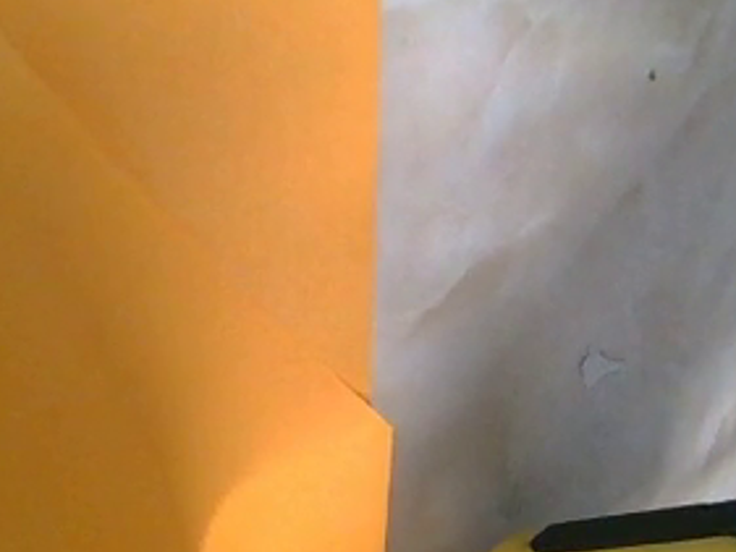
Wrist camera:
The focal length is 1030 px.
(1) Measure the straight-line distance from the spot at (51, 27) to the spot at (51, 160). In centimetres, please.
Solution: Approx. 1.1 cm.
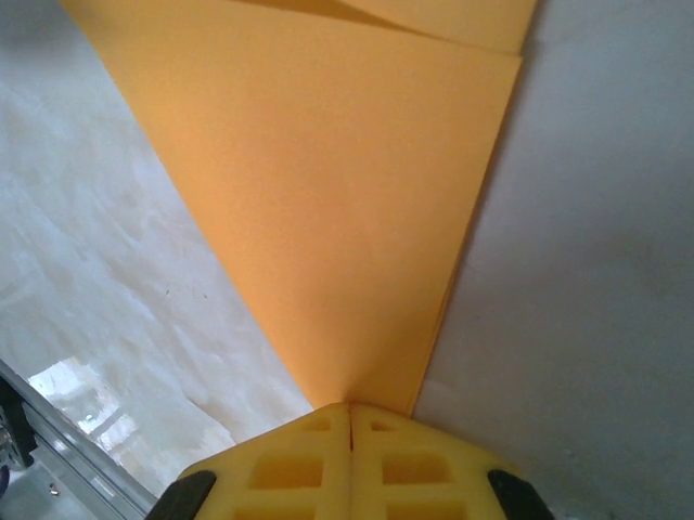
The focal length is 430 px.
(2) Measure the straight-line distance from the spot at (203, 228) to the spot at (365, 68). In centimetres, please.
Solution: Approx. 5.4 cm.
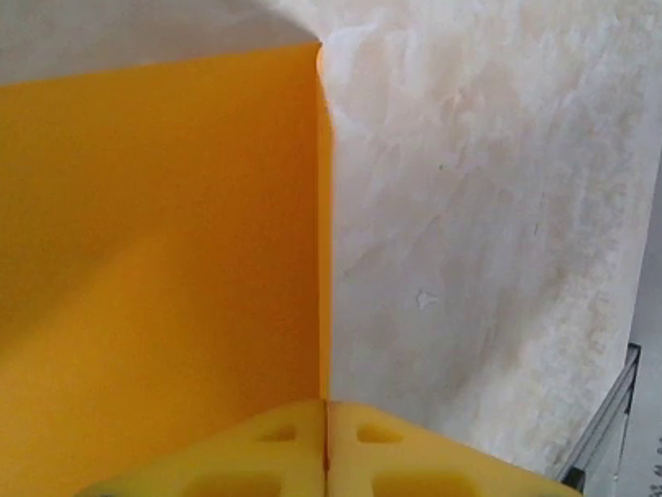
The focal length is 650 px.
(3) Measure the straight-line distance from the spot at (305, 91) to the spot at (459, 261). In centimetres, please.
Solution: Approx. 12.1 cm.
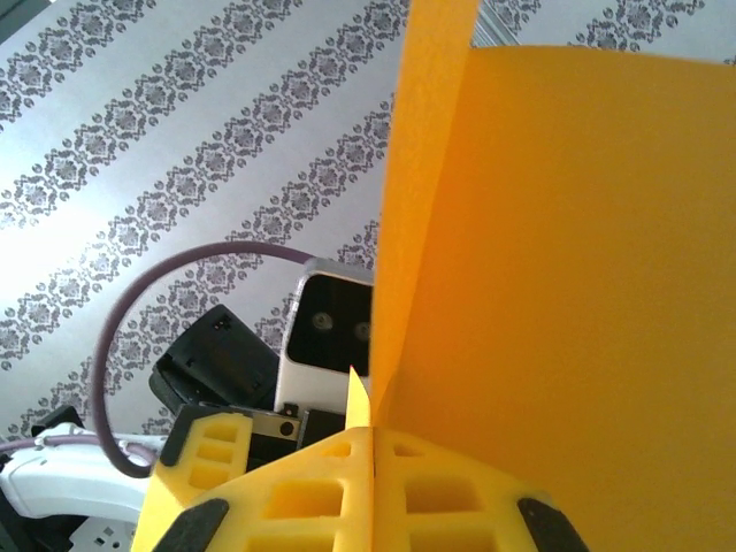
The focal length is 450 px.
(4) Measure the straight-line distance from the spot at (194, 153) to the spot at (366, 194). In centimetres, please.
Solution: Approx. 26.7 cm.
